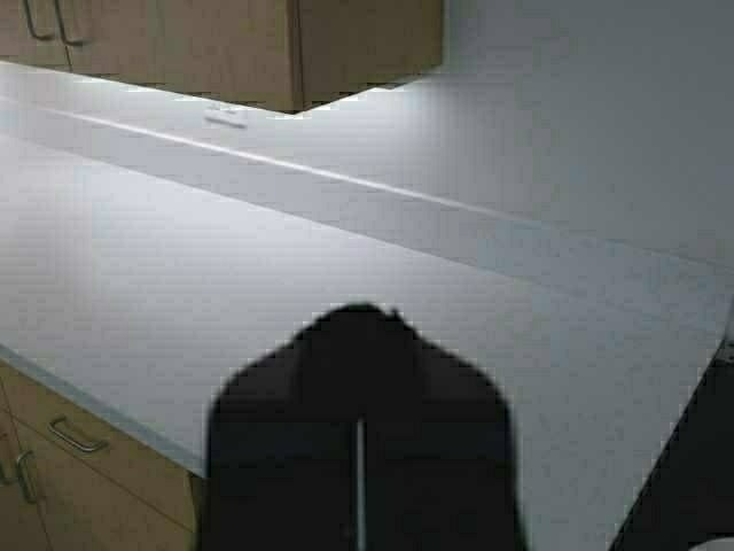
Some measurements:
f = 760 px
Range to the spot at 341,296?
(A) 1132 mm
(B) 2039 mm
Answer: A
